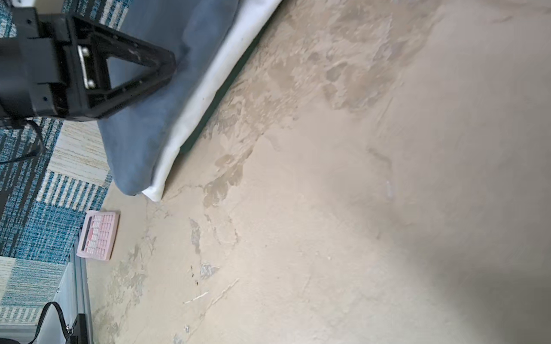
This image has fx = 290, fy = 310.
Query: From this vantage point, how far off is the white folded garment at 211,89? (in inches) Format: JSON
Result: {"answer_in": 10.7}
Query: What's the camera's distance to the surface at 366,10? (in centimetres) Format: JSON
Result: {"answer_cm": 21.4}
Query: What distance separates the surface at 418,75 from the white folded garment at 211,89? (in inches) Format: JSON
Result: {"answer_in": 6.6}
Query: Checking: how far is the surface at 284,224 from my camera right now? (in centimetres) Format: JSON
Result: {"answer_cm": 20.4}
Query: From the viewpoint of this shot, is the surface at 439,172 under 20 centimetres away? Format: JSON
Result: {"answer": true}
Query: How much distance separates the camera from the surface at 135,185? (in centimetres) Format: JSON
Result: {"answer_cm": 29.4}
